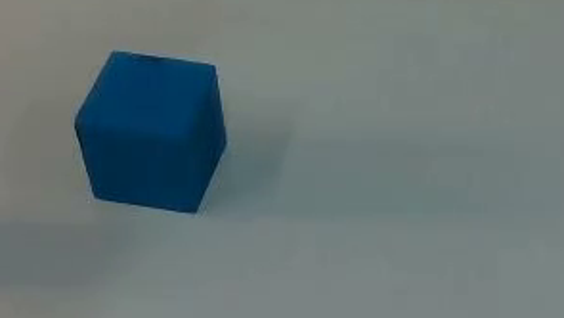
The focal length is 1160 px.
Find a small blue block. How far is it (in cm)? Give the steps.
Pixel: (148, 123)
Edge pixels: (139, 203), (161, 57)
Apparent size = √((161 − 139)² + (203 − 57)²) = 148 px
Real size ≈ 6.6 cm
Distance from the camera = focal length × real size / apparent size = 1160 × 6.6 / 148 = 51.7 cm
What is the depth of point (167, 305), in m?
0.50
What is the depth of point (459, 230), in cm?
52.1
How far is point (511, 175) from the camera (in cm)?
54.3
